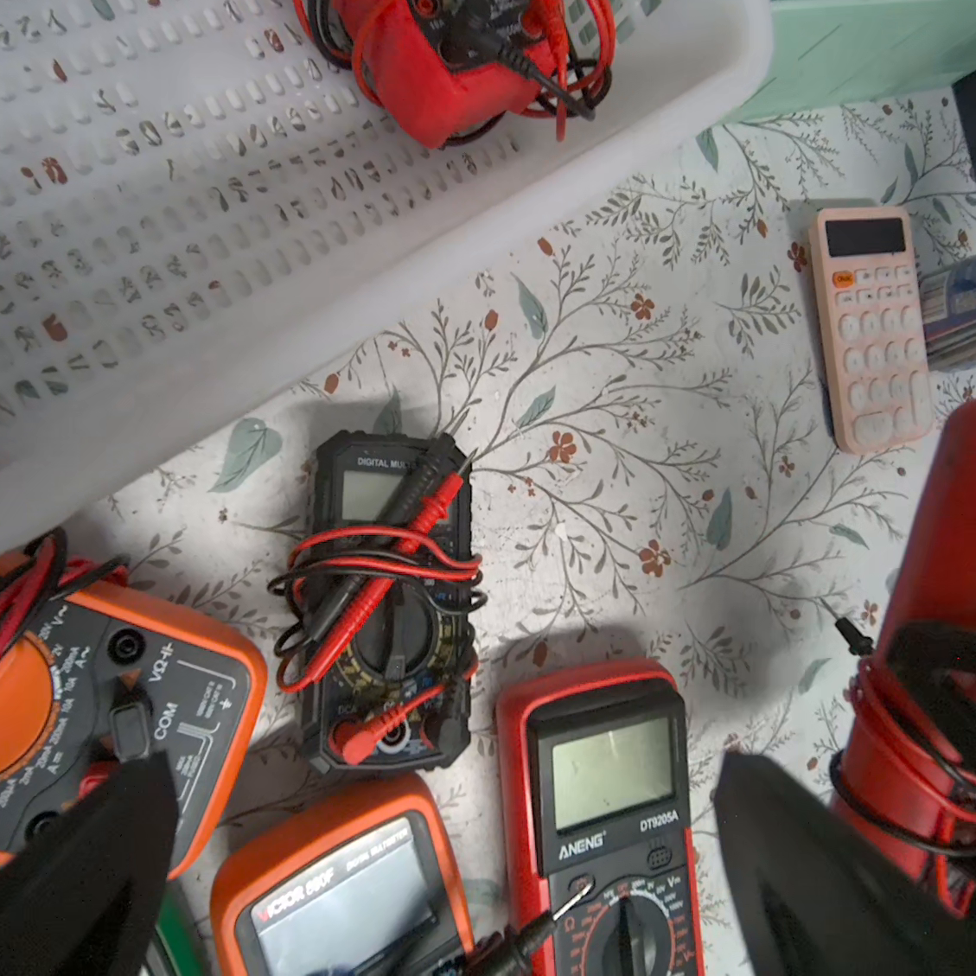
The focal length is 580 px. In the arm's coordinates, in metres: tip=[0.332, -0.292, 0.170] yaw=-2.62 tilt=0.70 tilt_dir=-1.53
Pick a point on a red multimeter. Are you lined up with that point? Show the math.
Red multimeter: at (590, 725)
Going straight down, the gripper lands at: (319, 662)
Offset right in the picture ≈ 0.115 m
Offset up in the picture ≈ -0.034 m
Picture right, in the arm's axes = (cos(yaw), sin(yaw)) = (cos(-2.62), sin(-2.62)) = (-0.867, -0.498)
Picture up, in the arm's axes = (-sin(yaw), cos(yaw)) = (0.498, -0.867)
Move = offset right · picture right + offset up · picture up = 0.115 · (-0.867, -0.498) + (-0.034) · (0.498, -0.867) = (-0.117, -0.028) m
Target = tip + move = (0.332, -0.292) + (-0.117, -0.028) = (0.215, -0.320) m
Length of the move = √((-0.117)² + (-0.028)²) = 0.120 m
Lined up (within 0.02 m)? 0.120 ≥ 0.02, so no
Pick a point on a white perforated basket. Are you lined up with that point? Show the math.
White perforated basket: at (9, 195)
Going straight down, the gripper lands at: (319, 662)
Offset right in the picture ≈ -0.110 m
Offset up in the picture ≈ 0.156 m
Picture right, in the arm's axes = (cos(yaw), sin(yaw)) = (cos(-2.62), sin(-2.62)) = (-0.867, -0.498)
Picture up, in the arm's axes = (-sin(yaw), cos(yaw)) = (0.498, -0.867)
Move = offset right · picture right + offset up · picture up = -0.110 · (-0.867, -0.498) + 0.156 · (0.498, -0.867) = (0.173, -0.080) m
Target = tip + move = (0.332, -0.292) + (0.173, -0.080) = (0.505, -0.372) m
Length of the move = √(0.173² + (-0.080)²) = 0.191 m
Lined up (within 0.02 m)? 0.191 ≥ 0.02, so no
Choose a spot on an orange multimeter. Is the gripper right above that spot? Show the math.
Orange multimeter: at (337, 895)
Going straight down, the gripper lands at: (319, 662)
Offset right in the picture ≈ 0.008 m
Offset up in the picture ≈ -0.072 m
Picture right, in the arm's axes = (cos(yaw), sin(yaw)) = (cos(-2.62), sin(-2.62)) = (-0.867, -0.498)
Picture up, in the arm's axes = (-sin(yaw), cos(yaw)) = (0.498, -0.867)
Move = offset right · picture right + offset up · picture up = 0.008 · (-0.867, -0.498) + (-0.072) · (0.498, -0.867) = (-0.043, 0.058) m
Target = tip + move = (0.332, -0.292) + (-0.043, 0.058) = (0.289, -0.234) m
Length of the move = √((-0.043)² + 0.058²) = 0.072 m
Lined up (within 0.02 m)? 0.072 ≥ 0.02, so no
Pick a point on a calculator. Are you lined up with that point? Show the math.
Calculator: at (862, 239)
Going straight down, the gripper lands at: (319, 662)
Offset right in the picture ≈ 0.326 m
Offset up in the picture ≈ 0.208 m
Picture right, in the arm's axes = (cos(yaw), sin(yaw)) = (cos(-2.62), sin(-2.62)) = (-0.867, -0.498)
Picture up, in the arm's axes = (-sin(yaw), cos(yaw)) = (0.498, -0.867)
Move = offset right · picture right + offset up · picture up = 0.326 · (-0.867, -0.498) + 0.208 · (0.498, -0.867) = (-0.179, -0.343) m
Target = tip + move = (0.332, -0.292) + (-0.179, -0.343) = (0.153, -0.635) m
Length of the move = √((-0.179)² + (-0.343)²) = 0.387 m
Lined up (within 0.02 m)? 0.387 ≥ 0.02, so no
